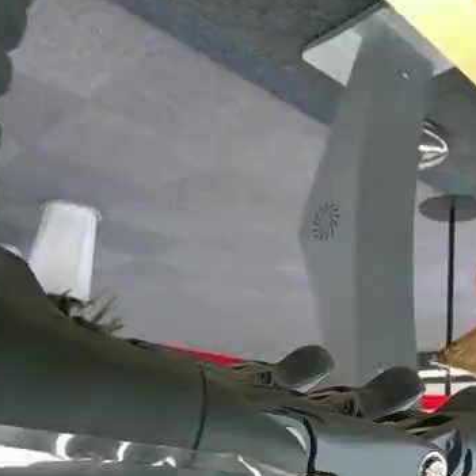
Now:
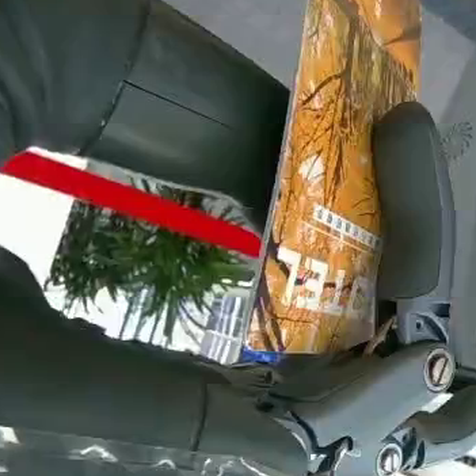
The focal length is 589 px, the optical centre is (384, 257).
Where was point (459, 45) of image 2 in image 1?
[314, 129]
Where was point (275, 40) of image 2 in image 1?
[131, 140]
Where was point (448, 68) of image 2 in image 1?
[308, 149]
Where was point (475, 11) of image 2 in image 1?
[325, 99]
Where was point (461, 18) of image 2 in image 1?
[313, 105]
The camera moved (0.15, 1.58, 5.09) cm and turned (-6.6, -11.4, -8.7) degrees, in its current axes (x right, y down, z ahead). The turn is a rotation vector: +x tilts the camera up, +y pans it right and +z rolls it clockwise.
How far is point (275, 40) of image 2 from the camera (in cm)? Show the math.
Same point in image 1: (131, 140)
Lens distortion: small
With the camera's turn undone = (131, 140) rotated by (6.6, 11.4, 8.7) degrees = (279, 49)
Parallax in y = 49 − 40 = 9 px, too small to triangulate
Depth by eye ≈ 204.1 cm
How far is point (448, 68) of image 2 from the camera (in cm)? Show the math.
Same point in image 1: (308, 149)
Lens distortion: small
With the camera's turn undone = (308, 149) rotated by (6.6, 11.4, 8.7) degrees = (448, 76)
Parallax in y = 76 − 68 = 8 px, too small to triangulate
Depth by eye ≈ 197.2 cm
